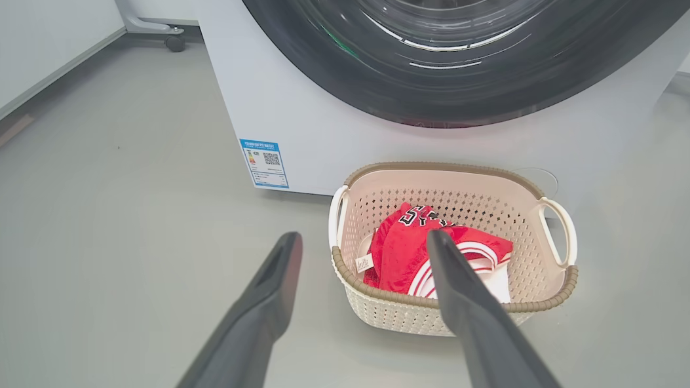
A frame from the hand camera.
Prompt: Can you tell if the surface at (48, 38) is closer to the camera than the clothes located at (402, 250)? (Y/N)
Response: N

Prompt: What's the distance from my viewpoint to the surface at (99, 225)? Tell me briefly.
Response: 0.525 metres, roughly.

Prompt: What's the range from the camera to the surface at (52, 387)? Tell me briefly.
Response: Somewhere near 0.383 metres.

